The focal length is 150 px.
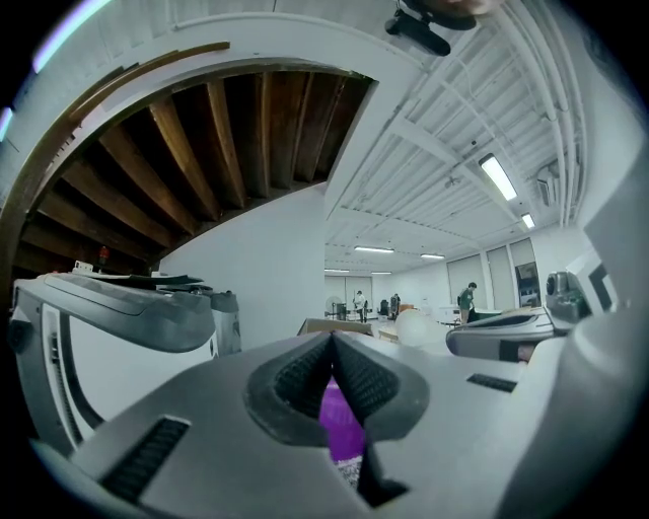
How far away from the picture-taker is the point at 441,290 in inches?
164.02

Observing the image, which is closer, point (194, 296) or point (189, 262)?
point (194, 296)

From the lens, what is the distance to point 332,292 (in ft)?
16.679

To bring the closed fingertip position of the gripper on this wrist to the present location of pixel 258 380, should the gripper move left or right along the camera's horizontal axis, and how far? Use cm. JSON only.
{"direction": "left", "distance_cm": 3.7}

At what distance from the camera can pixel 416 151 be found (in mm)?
1391

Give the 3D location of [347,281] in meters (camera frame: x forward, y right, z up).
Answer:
(5.169, 0.640, -0.804)

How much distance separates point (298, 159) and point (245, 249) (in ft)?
3.412

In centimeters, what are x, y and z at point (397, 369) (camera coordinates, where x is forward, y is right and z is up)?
(5.6, 3.1, -5.0)

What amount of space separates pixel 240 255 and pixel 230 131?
105.4 cm

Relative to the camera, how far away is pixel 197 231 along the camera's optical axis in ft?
3.956

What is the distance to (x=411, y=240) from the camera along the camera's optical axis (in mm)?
3701

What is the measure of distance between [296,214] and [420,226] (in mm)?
2726

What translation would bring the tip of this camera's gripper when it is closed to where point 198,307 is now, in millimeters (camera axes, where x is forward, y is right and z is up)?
(224, -365, -84)

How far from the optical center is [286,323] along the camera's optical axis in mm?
1445

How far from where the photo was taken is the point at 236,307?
1.009 metres

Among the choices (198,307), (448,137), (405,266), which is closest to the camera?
(198,307)

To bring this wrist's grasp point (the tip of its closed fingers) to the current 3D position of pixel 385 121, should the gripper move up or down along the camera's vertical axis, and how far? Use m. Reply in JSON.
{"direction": "up", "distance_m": 1.134}

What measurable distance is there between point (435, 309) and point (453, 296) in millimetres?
752

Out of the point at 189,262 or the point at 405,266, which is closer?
the point at 189,262

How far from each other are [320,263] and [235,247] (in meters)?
0.903

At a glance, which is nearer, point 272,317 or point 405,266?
point 272,317

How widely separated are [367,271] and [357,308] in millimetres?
1367

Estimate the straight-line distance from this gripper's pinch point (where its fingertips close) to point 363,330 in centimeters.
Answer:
119.0

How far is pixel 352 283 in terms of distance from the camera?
5.202 metres

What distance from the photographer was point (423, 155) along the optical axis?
4.685 feet

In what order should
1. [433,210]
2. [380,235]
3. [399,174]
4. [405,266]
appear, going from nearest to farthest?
[399,174] → [433,210] → [380,235] → [405,266]

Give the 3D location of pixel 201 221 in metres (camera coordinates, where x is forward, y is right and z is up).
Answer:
(1.236, -1.256, 0.360)
